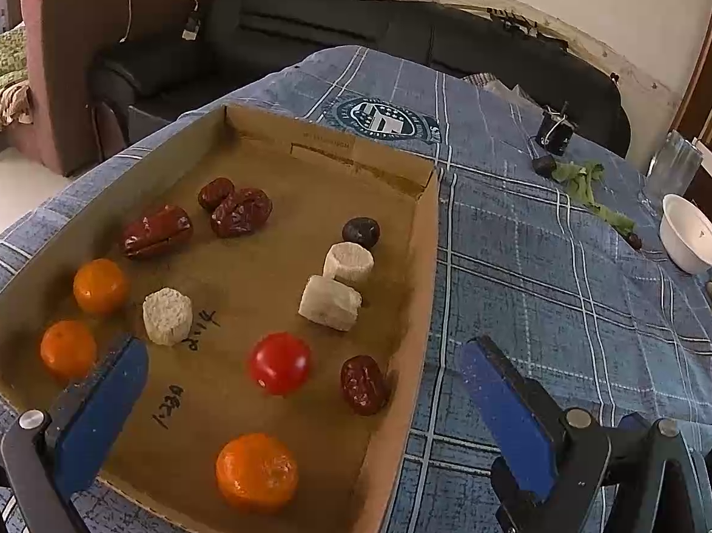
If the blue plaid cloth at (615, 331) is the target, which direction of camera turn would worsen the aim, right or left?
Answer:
Left.
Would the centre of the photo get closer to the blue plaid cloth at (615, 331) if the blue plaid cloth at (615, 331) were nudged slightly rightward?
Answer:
No.
